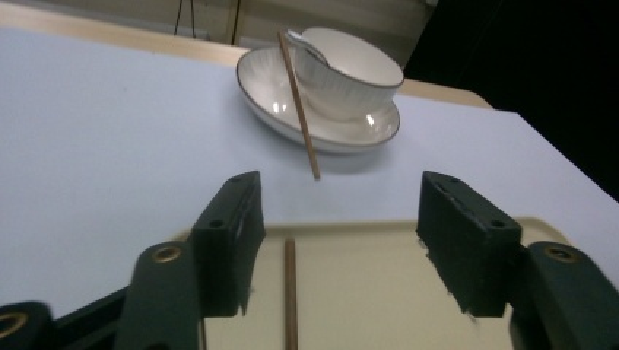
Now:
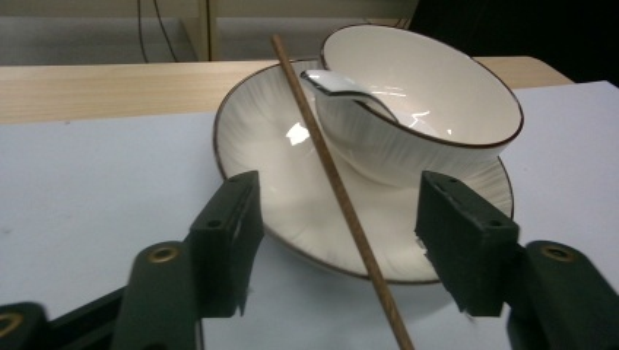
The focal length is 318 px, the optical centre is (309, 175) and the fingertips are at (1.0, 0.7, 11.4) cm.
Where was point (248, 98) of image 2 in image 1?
[258, 60]
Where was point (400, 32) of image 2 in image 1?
[347, 36]
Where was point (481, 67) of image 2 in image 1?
[396, 67]
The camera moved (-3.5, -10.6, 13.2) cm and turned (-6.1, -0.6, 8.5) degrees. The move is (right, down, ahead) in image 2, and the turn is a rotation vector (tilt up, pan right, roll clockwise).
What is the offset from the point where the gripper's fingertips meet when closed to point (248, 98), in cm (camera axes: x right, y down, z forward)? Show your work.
Match in image 1: (258, 60)
Lens distortion: small
With the camera's turn undone = (258, 60) rotated by (6.1, 0.6, -8.5) degrees = (240, 30)
Shift in y = 30 - 98 = -68 px
Pixels from centre = 30 - 175 = -145 px
Depth = (focal length · move down - pixels from centre · move ahead) / shift = (318 · (-10.6) - (-145) · 13.2) / (-68) = (-3370.8 - (-1914)) / (-68) = -1456.8 / (-68) = 21.4 cm
Right of the camera = (x - centre x) · depth / focal length = (248 - 309) · 21.4 / 318 = -4.1 cm
Down from the camera = (y - centre y) · depth / focal length = (98 - 175) · 21.4 / 318 = -5.2 cm
From the fingertips = (right, down, depth) - fingertips = (-4.1, -5.2, 21.4) - (1.0, 0.7, 11.4) = (-5.1, -5.9, 10.0) cm
Would closing now pinch that exact spot? no
